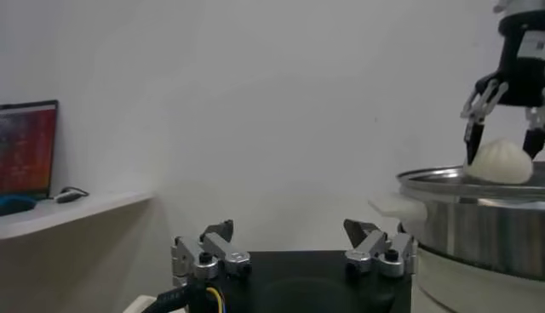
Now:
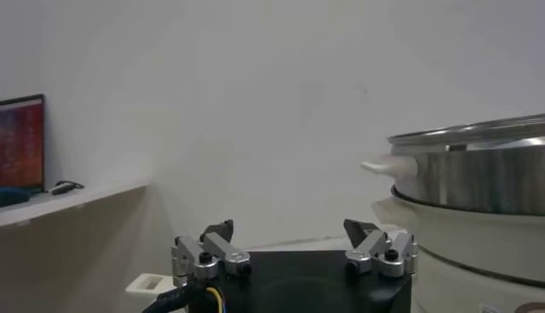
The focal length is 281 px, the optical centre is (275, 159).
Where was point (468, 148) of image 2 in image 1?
[480, 203]
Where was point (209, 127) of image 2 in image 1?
[217, 143]
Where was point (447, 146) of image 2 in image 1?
[458, 198]
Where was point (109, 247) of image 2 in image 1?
[109, 256]
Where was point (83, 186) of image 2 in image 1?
[87, 194]
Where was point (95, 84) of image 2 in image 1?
[108, 93]
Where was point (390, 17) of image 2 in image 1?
[404, 47]
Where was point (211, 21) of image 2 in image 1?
[226, 40]
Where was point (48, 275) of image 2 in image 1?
[46, 279]
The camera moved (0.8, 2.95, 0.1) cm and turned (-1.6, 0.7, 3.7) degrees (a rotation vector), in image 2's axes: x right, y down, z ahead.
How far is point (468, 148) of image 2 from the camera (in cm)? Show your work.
In image 1: (480, 203)
Lens distortion: small
Corrected for the turn = (480, 203) rotated by (1.6, -0.7, -3.7) degrees = (476, 182)
Parallax in y = 182 - 148 = 34 px
Pixels from centre = 182 - 159 = 23 px
Depth = (focal length * move down - pixels from centre * move ahead) / parallax = (281 * 2.95 - 23 * 0.1) / 34 = (828.95 - 2.3) / 34 = 826.65 / 34 = 24.3 cm
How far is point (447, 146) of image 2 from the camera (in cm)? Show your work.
In image 1: (458, 198)
Lens distortion: small
Corrected for the turn = (458, 198) rotated by (1.6, -0.7, -3.7) degrees = (454, 178)
Parallax in y = 178 - 146 = 32 px
Pixels from centre = 178 - 159 = 19 px
Depth = (focal length * move down - pixels from centre * move ahead) / parallax = (281 * 2.95 - 19 * 0.1) / 32 = (828.95 - 1.9) / 32 = 827.05 / 32 = 25.8 cm
